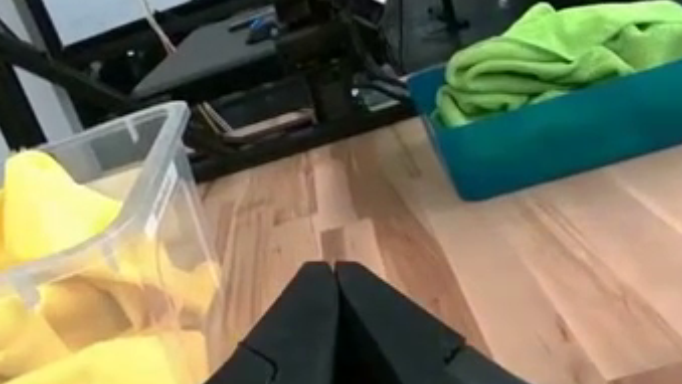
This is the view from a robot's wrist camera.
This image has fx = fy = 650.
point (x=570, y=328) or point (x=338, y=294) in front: Point (x=338, y=294)
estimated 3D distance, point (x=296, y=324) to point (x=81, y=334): 27.8 cm
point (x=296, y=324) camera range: 8.0 cm
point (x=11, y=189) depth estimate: 38.3 cm
